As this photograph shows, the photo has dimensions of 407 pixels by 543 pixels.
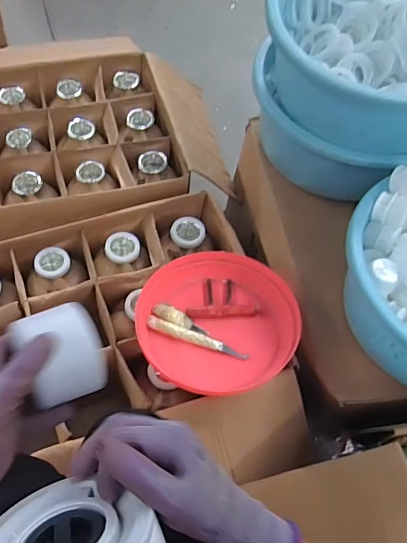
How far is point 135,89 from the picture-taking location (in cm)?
98.5

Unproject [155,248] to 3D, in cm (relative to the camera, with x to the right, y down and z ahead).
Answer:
(-8.9, -2.9, 76.0)

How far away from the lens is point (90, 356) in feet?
1.180

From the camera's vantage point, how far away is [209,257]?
699 mm

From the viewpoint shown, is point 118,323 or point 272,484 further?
point 118,323

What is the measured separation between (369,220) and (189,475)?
499 mm

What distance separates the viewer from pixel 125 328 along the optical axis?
702 mm

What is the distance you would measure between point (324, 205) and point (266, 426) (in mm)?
379

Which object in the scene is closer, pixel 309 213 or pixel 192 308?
pixel 192 308

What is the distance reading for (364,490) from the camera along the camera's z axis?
517mm

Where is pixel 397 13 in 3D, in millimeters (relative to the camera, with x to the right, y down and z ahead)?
(255, -341, 756)

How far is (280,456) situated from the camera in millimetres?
616

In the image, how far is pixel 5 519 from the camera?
0.900 feet

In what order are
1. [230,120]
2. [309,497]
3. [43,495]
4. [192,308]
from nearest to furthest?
[43,495] → [309,497] → [192,308] → [230,120]

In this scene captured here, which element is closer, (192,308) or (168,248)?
(192,308)

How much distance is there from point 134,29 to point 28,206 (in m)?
0.942

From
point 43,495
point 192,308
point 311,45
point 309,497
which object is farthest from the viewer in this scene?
point 311,45

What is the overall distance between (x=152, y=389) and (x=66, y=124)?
1.820ft

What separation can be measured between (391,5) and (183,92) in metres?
0.404

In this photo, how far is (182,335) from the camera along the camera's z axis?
2.102 feet

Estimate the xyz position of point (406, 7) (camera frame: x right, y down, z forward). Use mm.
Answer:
(264, -343, 749)

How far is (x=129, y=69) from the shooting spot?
1000mm

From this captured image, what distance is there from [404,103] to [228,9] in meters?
1.127
